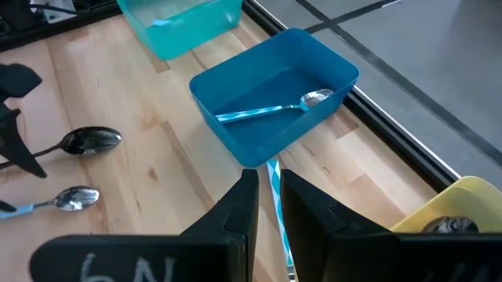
> Were the light-blue handle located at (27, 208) dragged directly toward the gripper, would it drift left or right in this view?
1) left
2) right
2
> Scanning the image from right to left, would you reach the light-blue handle before or after the gripper?
1) after
2) before
1
